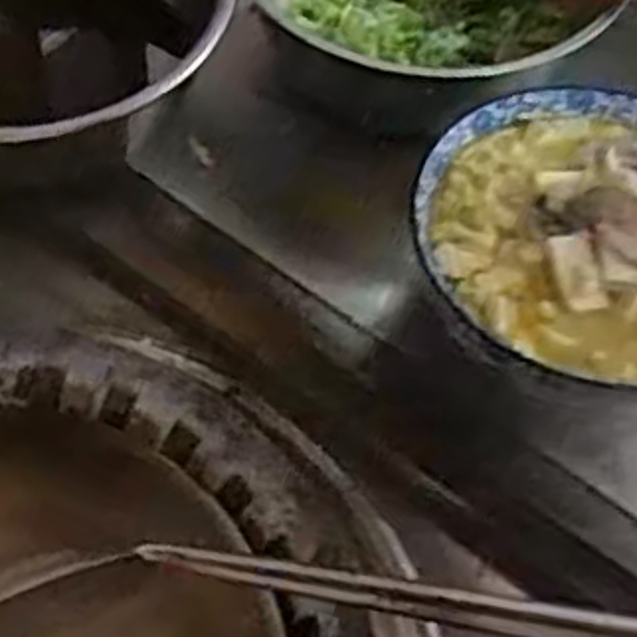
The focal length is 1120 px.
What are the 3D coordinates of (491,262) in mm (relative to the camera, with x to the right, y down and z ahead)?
(91, -30, 598)

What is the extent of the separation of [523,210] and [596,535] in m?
0.178

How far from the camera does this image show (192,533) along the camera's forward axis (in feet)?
1.875

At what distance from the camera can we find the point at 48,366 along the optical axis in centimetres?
59.2

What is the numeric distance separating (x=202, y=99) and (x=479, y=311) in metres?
0.227

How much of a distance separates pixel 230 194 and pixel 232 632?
31.0 cm

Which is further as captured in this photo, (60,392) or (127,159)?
(127,159)

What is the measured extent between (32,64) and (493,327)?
0.425m

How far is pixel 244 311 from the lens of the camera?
68.0 cm

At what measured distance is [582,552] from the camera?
61.3 cm

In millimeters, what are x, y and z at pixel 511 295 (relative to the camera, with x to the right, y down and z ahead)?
(99, -12, 587)

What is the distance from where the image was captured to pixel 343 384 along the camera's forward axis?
66.5 centimetres

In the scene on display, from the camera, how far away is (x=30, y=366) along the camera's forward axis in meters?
0.591

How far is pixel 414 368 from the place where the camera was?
0.657m

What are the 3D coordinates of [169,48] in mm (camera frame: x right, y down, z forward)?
(-109, -197, 803)

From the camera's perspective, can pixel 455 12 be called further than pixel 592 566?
Yes

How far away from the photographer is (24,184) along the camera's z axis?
28.36 inches

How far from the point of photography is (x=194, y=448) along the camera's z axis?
1.906 ft

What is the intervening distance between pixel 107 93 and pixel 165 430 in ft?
1.146

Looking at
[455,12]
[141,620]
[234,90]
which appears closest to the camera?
[141,620]

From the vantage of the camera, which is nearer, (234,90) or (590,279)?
(590,279)

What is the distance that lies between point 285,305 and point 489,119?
16.0 cm

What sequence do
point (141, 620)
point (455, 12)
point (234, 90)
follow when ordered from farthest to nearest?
1. point (455, 12)
2. point (234, 90)
3. point (141, 620)
